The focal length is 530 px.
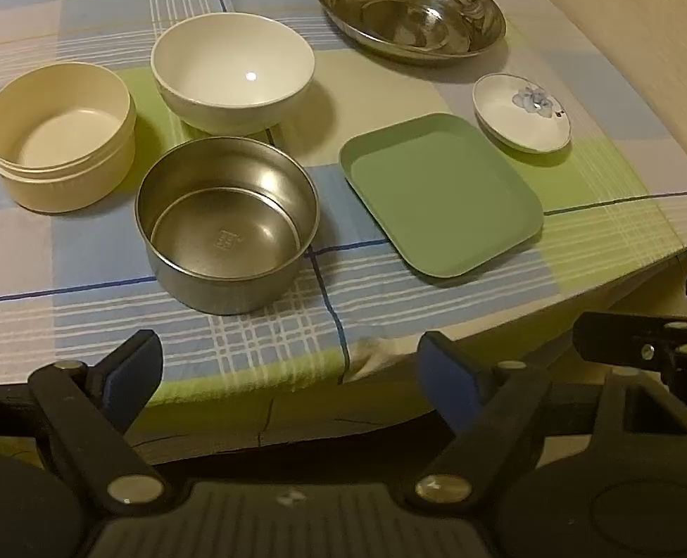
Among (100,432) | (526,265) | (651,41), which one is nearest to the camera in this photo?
(100,432)

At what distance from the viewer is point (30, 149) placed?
1.171 feet

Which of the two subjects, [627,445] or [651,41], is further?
[651,41]

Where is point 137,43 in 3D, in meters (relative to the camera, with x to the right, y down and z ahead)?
(-0.198, -0.225, 0.445)

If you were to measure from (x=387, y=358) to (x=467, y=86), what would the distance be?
0.304 metres

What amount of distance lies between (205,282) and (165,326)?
0.050m

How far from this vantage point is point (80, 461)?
0.065 m

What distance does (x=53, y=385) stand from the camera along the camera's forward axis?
8.5 cm

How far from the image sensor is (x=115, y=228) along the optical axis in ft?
1.124

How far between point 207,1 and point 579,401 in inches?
21.83

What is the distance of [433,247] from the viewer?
0.380 m

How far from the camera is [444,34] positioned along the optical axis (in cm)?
53.1

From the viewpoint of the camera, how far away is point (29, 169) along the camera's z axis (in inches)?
11.59

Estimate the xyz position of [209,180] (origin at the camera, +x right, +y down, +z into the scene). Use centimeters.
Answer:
(-9.6, -7.0, 36.3)

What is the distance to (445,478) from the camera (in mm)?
67

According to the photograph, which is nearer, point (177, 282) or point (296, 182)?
point (177, 282)

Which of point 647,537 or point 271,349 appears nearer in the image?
point 647,537

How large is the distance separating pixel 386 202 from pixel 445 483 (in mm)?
340

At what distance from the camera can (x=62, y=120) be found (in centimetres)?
37.7

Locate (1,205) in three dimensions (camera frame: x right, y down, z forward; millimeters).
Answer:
(-252, -48, 329)

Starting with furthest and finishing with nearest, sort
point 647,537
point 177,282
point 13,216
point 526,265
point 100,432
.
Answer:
point 526,265, point 13,216, point 177,282, point 100,432, point 647,537

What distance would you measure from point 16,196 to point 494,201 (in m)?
0.367

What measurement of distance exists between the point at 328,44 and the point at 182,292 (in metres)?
0.314
